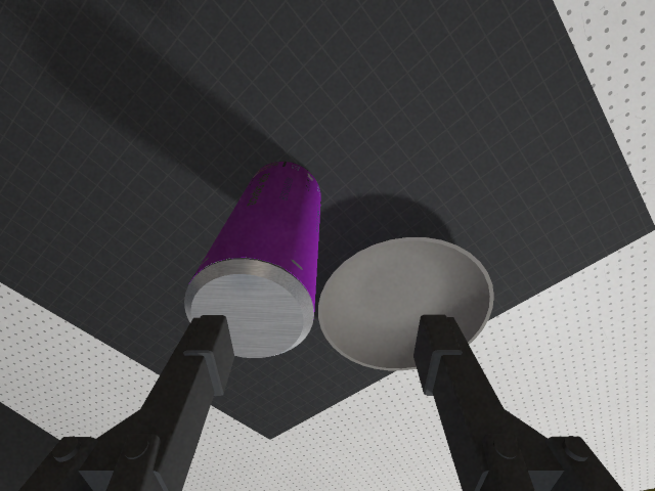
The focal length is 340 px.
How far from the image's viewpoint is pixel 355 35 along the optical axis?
199 millimetres

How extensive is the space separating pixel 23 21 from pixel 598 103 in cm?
35.7

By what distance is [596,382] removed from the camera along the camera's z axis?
0.360m

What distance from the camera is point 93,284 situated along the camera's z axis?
29.4 centimetres

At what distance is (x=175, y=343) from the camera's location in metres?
0.330

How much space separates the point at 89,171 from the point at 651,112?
15.31 inches

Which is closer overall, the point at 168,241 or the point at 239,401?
the point at 168,241

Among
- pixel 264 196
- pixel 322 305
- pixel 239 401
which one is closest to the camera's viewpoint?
pixel 264 196

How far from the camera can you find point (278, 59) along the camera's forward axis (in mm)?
206

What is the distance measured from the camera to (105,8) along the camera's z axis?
0.634 ft

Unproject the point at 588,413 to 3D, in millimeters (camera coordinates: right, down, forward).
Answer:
(303, 195, 389)

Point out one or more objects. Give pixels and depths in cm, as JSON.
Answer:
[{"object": "bowl", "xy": [397, 297], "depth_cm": 29.4}, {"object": "can", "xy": [264, 264], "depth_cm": 12.5}]

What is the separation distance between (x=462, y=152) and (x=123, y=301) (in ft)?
1.016

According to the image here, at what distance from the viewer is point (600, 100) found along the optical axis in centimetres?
21.9

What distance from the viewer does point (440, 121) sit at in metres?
0.223

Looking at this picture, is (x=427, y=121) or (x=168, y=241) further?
(x=168, y=241)

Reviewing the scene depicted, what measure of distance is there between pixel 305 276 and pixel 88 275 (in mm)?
249

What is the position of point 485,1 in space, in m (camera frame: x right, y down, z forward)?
(0.090, -0.139, 0.190)
